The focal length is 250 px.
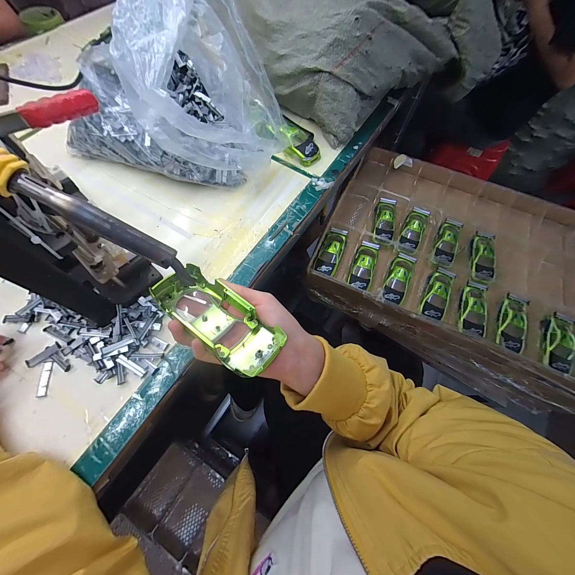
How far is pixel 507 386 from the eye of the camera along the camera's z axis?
1.829ft

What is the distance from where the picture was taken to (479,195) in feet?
2.272

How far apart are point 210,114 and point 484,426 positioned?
2.005 ft

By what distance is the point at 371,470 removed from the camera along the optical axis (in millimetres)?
218

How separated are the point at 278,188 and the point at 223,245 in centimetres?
15.8

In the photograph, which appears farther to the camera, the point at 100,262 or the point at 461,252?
the point at 461,252

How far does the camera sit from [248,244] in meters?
0.425

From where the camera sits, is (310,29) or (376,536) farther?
(310,29)

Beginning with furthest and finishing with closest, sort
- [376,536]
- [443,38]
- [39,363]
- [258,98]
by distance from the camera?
1. [443,38]
2. [258,98]
3. [39,363]
4. [376,536]

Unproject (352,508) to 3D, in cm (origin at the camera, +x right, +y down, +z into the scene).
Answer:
(5.3, 17.9, 20.5)

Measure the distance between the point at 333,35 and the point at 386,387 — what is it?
0.590 m

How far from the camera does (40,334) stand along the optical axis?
34.6 cm

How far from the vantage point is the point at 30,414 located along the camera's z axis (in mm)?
306

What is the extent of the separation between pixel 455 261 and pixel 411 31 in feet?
1.574

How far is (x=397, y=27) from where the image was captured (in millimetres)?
473

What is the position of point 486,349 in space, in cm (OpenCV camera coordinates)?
(38.4, 11.9, 48.7)

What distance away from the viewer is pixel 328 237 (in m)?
0.619

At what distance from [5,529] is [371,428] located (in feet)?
1.156

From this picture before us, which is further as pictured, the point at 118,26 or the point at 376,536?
the point at 118,26

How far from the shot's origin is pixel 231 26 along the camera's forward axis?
0.397 m

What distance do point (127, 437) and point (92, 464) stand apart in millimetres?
41

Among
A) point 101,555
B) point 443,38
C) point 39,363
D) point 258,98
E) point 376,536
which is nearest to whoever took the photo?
point 376,536

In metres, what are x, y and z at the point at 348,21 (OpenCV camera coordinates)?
(0.107, -0.470, 0.445)
